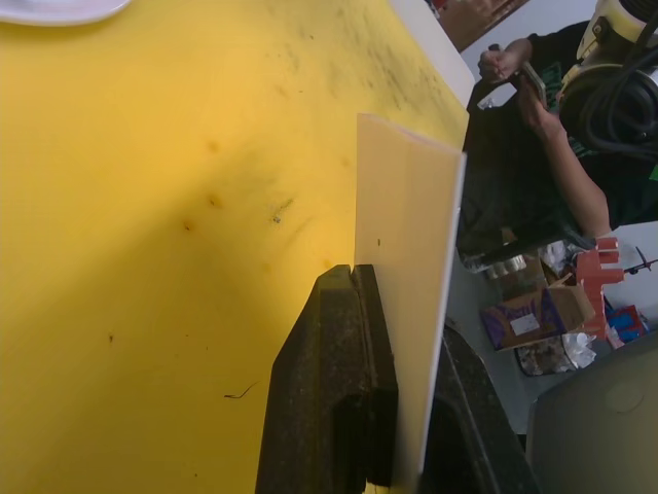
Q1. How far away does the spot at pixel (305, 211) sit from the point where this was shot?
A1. The z-distance from the camera to the spot at pixel (305, 211) is 6.8 in.

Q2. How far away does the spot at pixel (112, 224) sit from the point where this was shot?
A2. The z-distance from the camera to the spot at pixel (112, 224) is 4.4 in.

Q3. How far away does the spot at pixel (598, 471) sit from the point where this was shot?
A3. The z-distance from the camera to the spot at pixel (598, 471) is 7.8 in.

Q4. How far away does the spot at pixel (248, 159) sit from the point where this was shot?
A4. The z-distance from the camera to the spot at pixel (248, 159) is 6.3 in.

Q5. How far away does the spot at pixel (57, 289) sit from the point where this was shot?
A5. The z-distance from the camera to the spot at pixel (57, 289) is 3.8 in.

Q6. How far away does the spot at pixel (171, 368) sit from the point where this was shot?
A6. The z-distance from the camera to the spot at pixel (171, 368) is 4.2 in.

